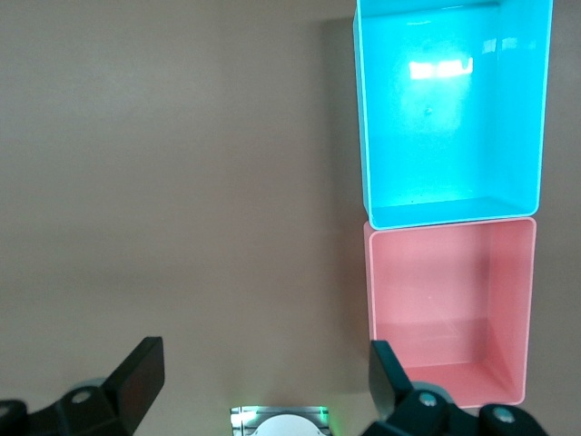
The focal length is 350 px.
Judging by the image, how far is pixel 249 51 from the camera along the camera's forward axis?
1.781 feet

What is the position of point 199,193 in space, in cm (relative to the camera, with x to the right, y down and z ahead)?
(-15.9, -4.5, 59.7)

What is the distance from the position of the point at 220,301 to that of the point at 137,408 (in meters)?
0.53

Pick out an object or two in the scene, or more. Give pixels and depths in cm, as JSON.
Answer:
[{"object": "pink bin", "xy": [450, 308], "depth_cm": 63.6}, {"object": "blue bin", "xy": [452, 118], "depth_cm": 56.0}]

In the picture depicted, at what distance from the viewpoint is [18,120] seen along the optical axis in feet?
1.88

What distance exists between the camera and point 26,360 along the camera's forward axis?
68.0 centimetres

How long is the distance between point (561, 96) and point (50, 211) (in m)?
0.87

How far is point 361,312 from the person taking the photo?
643 mm

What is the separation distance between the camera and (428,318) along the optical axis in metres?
0.64

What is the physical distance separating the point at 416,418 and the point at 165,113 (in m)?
0.58

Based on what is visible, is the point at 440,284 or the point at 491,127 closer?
the point at 491,127

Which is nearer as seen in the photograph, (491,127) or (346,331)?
(491,127)

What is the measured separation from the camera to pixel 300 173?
58.6 cm

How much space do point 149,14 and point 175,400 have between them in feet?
2.28

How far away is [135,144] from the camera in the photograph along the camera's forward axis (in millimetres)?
580

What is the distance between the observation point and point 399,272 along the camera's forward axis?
621mm

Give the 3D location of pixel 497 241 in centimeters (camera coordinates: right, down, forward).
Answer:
(34.5, 3.7, 59.0)

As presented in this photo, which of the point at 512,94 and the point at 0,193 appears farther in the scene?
the point at 0,193
